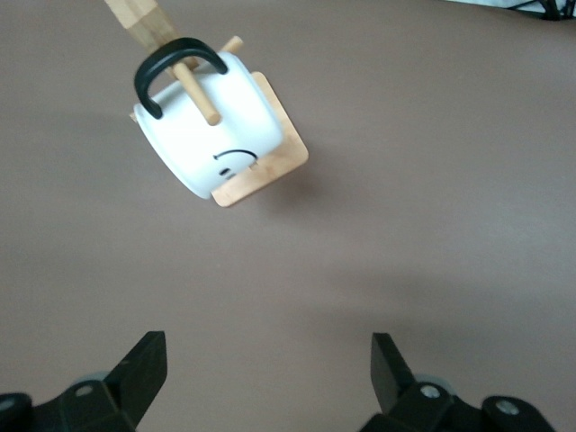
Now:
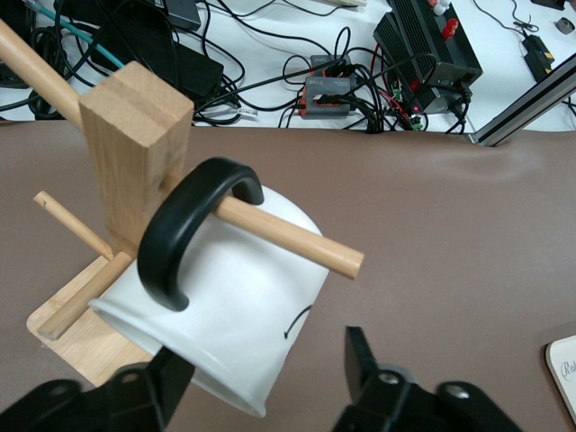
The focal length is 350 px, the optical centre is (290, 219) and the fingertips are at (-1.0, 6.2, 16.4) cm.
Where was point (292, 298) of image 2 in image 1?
[226, 137]
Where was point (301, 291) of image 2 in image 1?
[239, 138]
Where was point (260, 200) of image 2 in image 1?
[223, 73]
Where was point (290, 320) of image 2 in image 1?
[220, 150]
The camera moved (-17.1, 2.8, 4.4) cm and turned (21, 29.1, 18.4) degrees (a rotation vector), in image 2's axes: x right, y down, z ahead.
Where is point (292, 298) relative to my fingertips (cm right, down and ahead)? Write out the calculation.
Same point in image 1: (226, 137)
Lens distortion: small
With the camera's turn undone = (226, 137) rotated by (-21, -29.1, -18.4) degrees = (-4, 330)
Shift in x = -4 - 292 = -296 px
Pixels from centre = -4 - 290 = -294 px
Depth = (focal length * move right - pixels from centre * move ahead) / shift = (350 * (-17.1) - (-294) * 4.4) / (-296) = (-5985 - (-1293.6)) / (-296) = -4691.4 / (-296) = 15.8 cm
Right of the camera = (x - centre x) * depth / focal length = (292 - 290) * 15.8 / 350 = 0.1 cm
Down from the camera = (y - centre y) * depth / focal length = (298 - 219) * 15.8 / 350 = 3.6 cm
Offset = (right, down, depth) - fingertips = (0.1, 3.6, 15.8) - (-1.0, 6.2, 16.4) = (1.1, -2.6, -0.6) cm
Would closing now pinch that exact spot? no
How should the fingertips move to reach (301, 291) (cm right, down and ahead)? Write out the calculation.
Same point in image 1: (239, 138)
Lens distortion: small
With the camera's turn undone = (239, 138) rotated by (-21, -29.1, -18.4) degrees = (17, 325)
Shift in x = 17 - 301 = -284 px
Pixels from centre = 17 - 290 = -273 px
Depth = (focal length * move right - pixels from centre * move ahead) / shift = (350 * (-17.1) - (-273) * 4.4) / (-284) = (-5985 - (-1201.2)) / (-284) = -4783.8 / (-284) = 16.8 cm
Right of the camera = (x - centre x) * depth / focal length = (301 - 290) * 16.8 / 350 = 0.5 cm
Down from the camera = (y - centre y) * depth / focal length = (291 - 219) * 16.8 / 350 = 3.5 cm
Offset = (right, down, depth) - fingertips = (0.5, 3.5, 16.8) - (-1.0, 6.2, 16.4) = (1.5, -2.7, 0.4) cm
Would closing now pinch that exact spot? no
